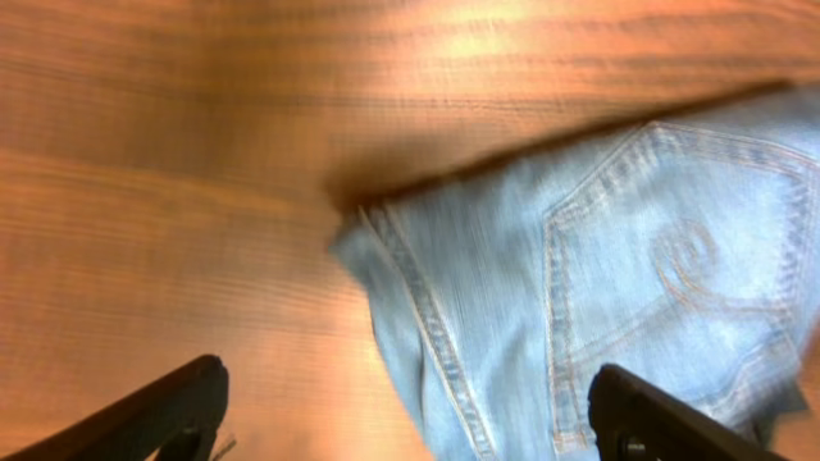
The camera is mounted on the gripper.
Would you say the jeans located at (602, 282) is less than 7.2 cm from the gripper's fingertips? Write 1 for yes and 0 for no.
0

